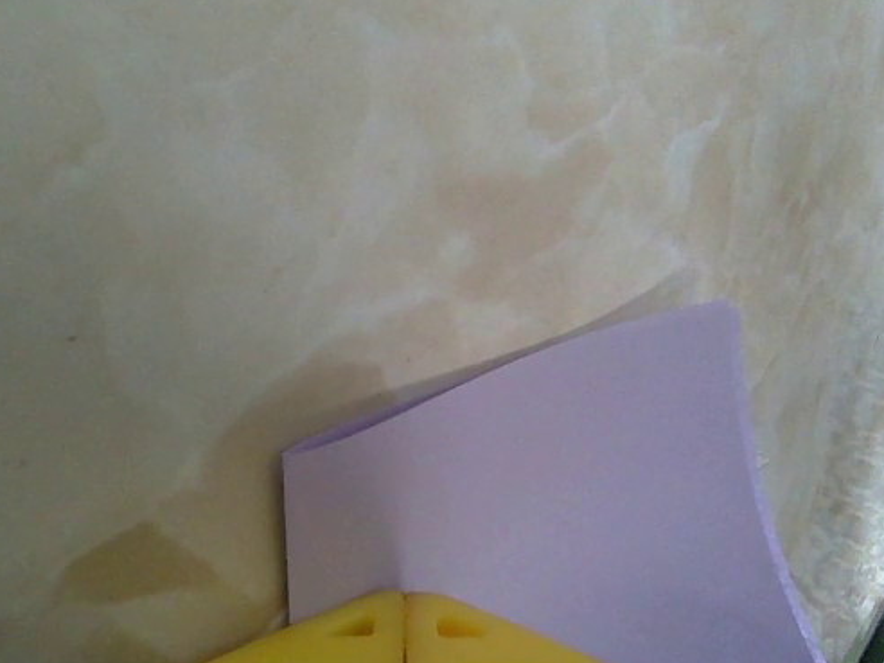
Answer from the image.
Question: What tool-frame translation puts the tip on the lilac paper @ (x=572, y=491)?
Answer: Right: 2.7 cm, up: 0.6 cm and forward: 2.3 cm

